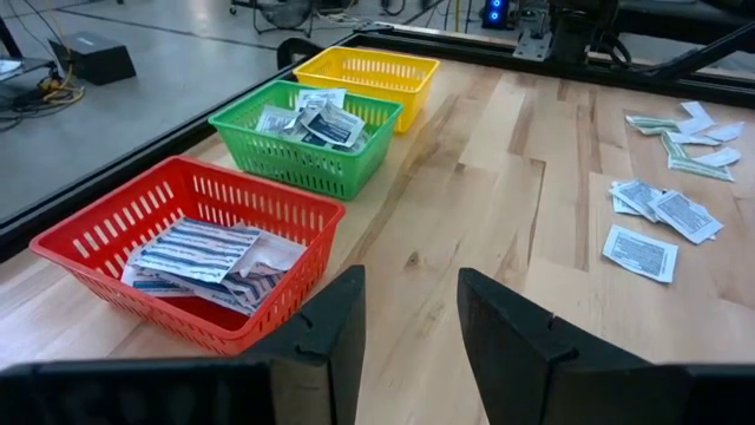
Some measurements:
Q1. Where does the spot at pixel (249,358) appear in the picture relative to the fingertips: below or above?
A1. The spot at pixel (249,358) appears below the fingertips in the picture.

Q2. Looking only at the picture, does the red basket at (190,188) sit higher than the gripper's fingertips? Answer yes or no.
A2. Yes.

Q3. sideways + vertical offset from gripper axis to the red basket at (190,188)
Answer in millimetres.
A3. It's 161 millimeters left and 27 millimeters down in the gripper's frame.

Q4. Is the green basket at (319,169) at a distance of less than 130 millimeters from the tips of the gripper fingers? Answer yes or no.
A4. No

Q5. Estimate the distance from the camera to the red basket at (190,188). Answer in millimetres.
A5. Somewhere near 301 millimeters.

